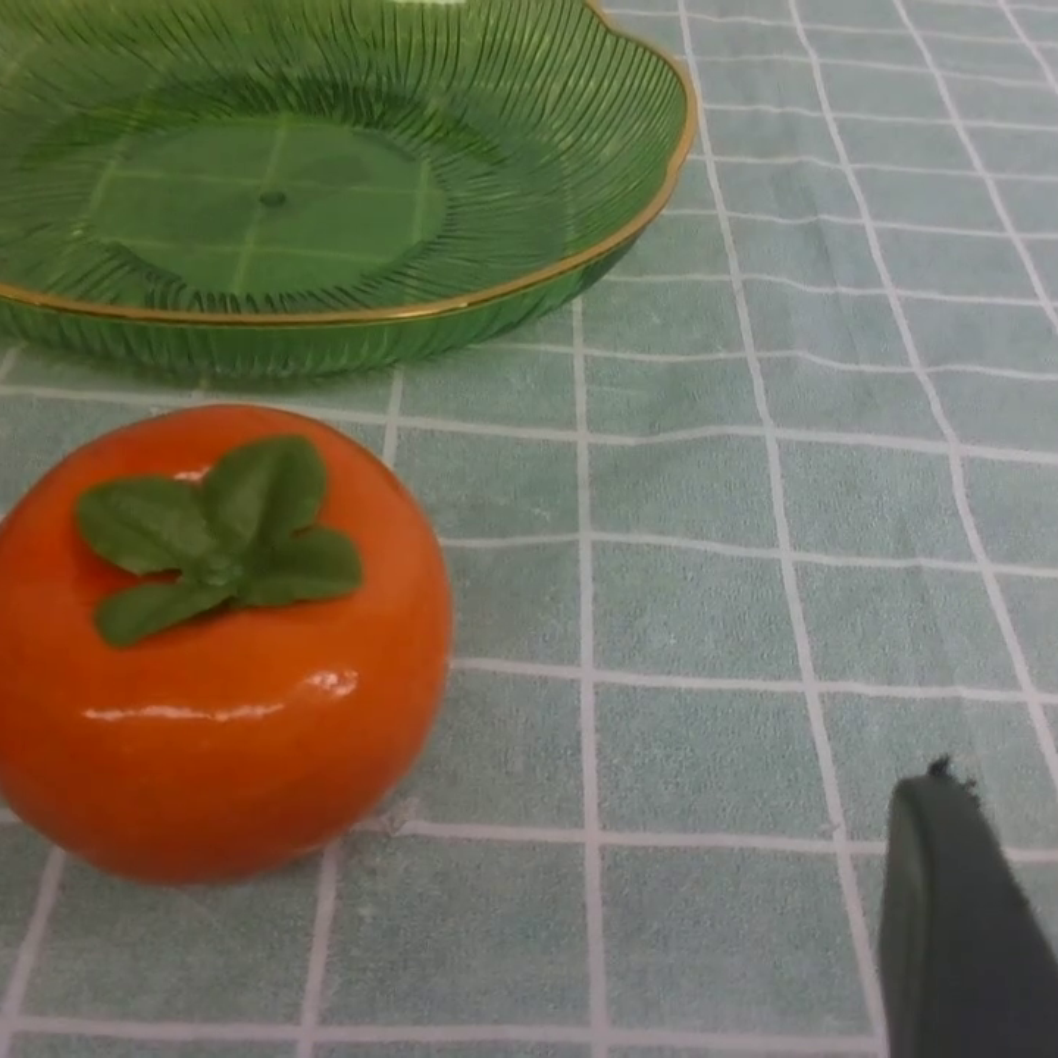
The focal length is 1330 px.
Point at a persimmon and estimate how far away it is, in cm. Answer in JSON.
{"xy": [199, 661], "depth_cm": 20.3}
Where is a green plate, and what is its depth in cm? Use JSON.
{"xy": [244, 193], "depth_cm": 40.0}
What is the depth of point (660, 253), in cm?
39.6
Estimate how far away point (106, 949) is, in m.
0.228
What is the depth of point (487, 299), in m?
0.316
